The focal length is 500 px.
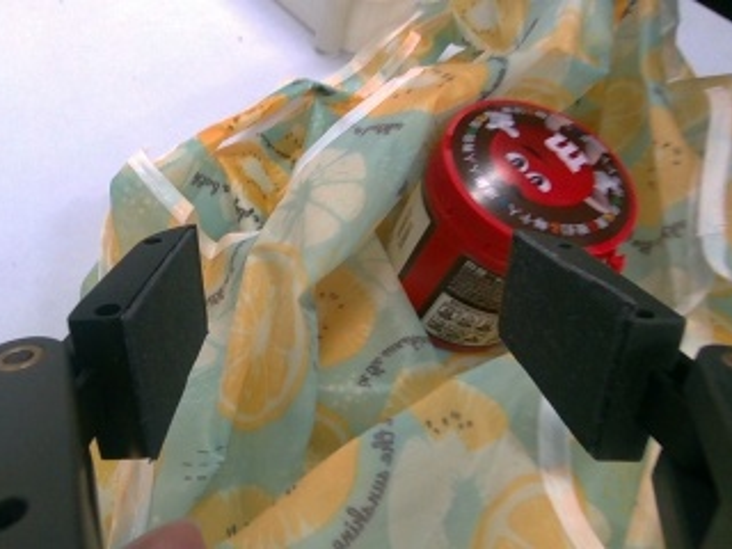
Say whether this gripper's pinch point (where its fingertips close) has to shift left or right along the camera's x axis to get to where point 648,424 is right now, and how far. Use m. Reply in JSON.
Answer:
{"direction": "right", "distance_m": 0.047}

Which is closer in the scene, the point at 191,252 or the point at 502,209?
the point at 191,252

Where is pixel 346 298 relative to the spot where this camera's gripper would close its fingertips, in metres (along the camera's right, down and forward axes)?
(-0.002, 0.013, 0.068)

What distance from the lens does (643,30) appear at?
0.222 meters

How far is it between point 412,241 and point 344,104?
7.9 cm

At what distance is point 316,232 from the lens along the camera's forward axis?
151 millimetres

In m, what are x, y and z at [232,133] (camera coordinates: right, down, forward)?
(-0.052, -0.055, 0.189)

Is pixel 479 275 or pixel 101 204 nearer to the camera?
pixel 479 275

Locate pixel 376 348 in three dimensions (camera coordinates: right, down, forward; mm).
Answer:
(3, 25, 168)

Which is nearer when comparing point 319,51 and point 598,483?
point 598,483

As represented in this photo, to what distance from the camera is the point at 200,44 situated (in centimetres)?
26.7

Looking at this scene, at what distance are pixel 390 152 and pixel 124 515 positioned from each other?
13.1 cm

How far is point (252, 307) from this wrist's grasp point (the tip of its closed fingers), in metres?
0.041

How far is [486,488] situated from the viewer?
0.130m

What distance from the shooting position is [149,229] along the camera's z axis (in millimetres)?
164

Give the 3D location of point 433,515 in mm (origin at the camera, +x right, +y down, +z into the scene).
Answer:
(16, 59, 124)

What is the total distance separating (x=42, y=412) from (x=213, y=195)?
0.452 ft

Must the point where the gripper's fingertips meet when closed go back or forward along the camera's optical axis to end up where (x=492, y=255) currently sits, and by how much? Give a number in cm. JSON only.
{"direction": "forward", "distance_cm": 4.1}

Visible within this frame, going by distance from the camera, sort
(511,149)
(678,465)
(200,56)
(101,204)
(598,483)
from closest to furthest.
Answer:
(678,465) < (598,483) < (511,149) < (101,204) < (200,56)

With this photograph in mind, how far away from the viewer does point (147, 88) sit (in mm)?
241

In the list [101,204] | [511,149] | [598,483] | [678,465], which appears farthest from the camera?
[101,204]

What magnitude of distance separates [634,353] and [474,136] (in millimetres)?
99

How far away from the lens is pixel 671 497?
0.223ft

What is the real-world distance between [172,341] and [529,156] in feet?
0.398

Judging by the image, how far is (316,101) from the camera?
8.36 inches

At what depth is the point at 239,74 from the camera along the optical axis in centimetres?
26.2

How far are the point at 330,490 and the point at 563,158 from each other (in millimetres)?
120
